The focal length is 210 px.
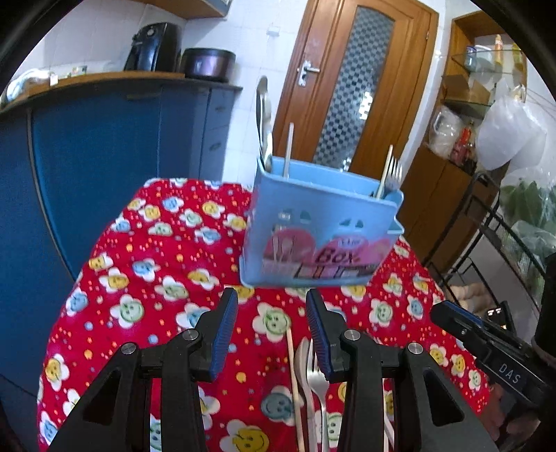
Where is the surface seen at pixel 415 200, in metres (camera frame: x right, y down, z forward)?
(0.801, -0.212, 1.008)

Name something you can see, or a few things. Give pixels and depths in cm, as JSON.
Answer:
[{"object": "wooden door", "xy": [354, 87], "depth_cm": 101.0}, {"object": "red flowered tablecloth", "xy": [156, 264], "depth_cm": 24.3}, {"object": "light blue utensil holder", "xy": [320, 236], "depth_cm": 20.8}, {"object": "fork", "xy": [318, 379], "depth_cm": 17.0}, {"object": "chopstick", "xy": [293, 377], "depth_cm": 16.4}]

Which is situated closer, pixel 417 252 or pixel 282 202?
pixel 282 202

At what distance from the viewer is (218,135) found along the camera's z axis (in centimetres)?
113.9

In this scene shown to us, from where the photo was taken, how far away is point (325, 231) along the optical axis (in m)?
0.204

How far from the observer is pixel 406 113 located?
3.362 ft

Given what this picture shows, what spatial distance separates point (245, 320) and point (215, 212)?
212 millimetres

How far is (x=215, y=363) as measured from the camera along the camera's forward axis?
66 mm

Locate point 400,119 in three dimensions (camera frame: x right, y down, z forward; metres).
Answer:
(0.823, -0.774, 1.058)

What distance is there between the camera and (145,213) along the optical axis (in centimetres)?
30.7

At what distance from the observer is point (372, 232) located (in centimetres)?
21.7

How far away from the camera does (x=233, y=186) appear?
417 millimetres

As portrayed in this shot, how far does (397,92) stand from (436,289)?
1302mm

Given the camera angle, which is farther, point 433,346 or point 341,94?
point 341,94

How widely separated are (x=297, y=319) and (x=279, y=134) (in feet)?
4.211

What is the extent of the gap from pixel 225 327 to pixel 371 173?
148.9cm

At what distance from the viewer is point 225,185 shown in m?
0.414

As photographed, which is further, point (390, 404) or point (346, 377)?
point (390, 404)
